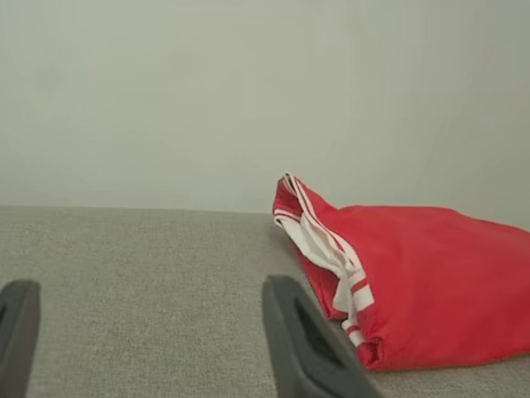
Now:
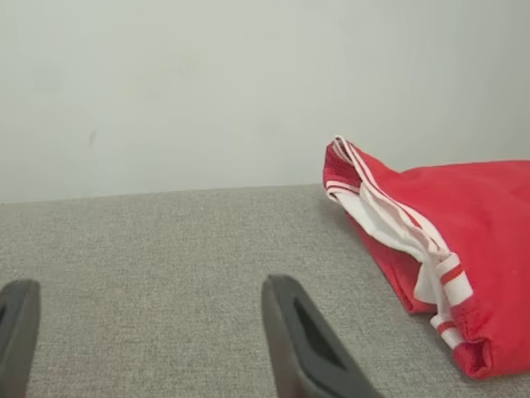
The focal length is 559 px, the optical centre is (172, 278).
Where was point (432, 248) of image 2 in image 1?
[348, 267]
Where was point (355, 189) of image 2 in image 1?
[297, 217]
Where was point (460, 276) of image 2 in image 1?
[365, 288]
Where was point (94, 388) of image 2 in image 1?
[62, 355]
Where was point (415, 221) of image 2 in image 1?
[339, 245]
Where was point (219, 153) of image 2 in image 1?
[189, 180]
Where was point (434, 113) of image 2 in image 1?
[380, 163]
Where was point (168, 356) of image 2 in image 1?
[126, 336]
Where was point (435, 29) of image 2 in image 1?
[385, 90]
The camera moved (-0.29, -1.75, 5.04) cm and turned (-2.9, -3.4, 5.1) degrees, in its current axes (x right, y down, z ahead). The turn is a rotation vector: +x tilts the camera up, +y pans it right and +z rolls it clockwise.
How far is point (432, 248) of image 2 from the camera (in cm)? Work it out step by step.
Same point in image 1: (348, 267)
Lens distortion: small
Corrected for the turn = (348, 267) rotated by (2.9, 3.4, -5.1) degrees = (383, 221)
Disparity in x = 383 − 432 = -49 px
Pixels from centre = 383 − 172 = 211 px
Depth = (focal length × move right − pixels from centre × move ahead) ÷ disparity = (559 × (-0.29) − 211 × 5.04) ÷ (-49) = (-162.11 − 1063.44) ÷ (-49) = -1225.55 ÷ (-49) = 25.0 cm
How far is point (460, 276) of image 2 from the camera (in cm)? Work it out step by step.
Same point in image 1: (365, 288)
Lens distortion: small
Corrected for the turn = (365, 288) rotated by (2.9, 3.4, -5.1) degrees = (402, 241)
Disparity in x = 402 − 460 = -58 px
Pixels from centre = 402 − 172 = 230 px
Depth = (focal length × move right − pixels from centre × move ahead) ÷ disparity = (559 × (-0.29) − 230 × 5.04) ÷ (-58) = (-162.11 − 1159.2) ÷ (-58) = -1321.31 ÷ (-58) = 22.8 cm
